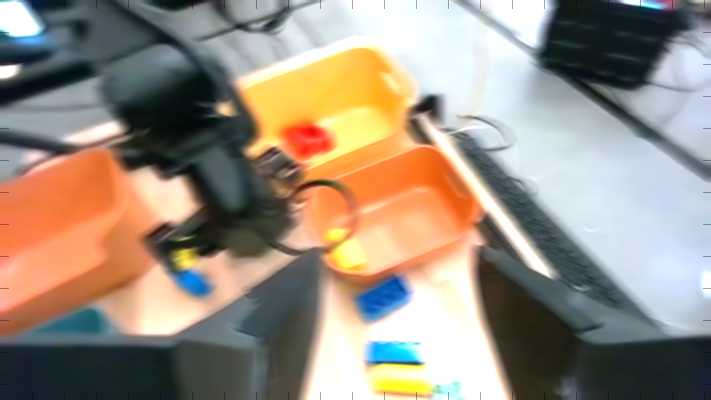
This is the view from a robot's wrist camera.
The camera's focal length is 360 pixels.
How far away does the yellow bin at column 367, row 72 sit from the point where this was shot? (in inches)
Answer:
~24.7 inches
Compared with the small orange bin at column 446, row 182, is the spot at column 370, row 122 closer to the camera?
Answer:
no
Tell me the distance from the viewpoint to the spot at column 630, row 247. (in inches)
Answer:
~53.1 inches
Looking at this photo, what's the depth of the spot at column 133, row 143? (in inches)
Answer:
~10.0 inches
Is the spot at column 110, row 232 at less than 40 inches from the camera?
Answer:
yes
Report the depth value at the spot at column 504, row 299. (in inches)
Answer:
~3.3 inches
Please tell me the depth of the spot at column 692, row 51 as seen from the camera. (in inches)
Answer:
~76.5 inches
